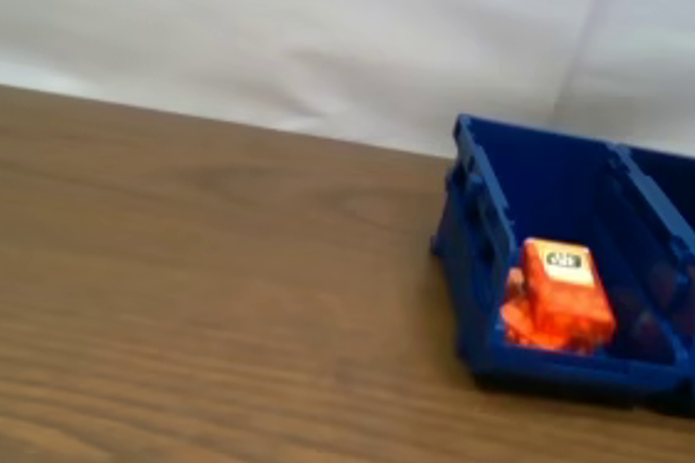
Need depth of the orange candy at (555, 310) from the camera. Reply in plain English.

From the lens, the orange candy at (555, 310) is about 0.388 m away.

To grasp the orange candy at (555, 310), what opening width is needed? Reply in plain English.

The orange candy at (555, 310) has a width of 0.050 m.

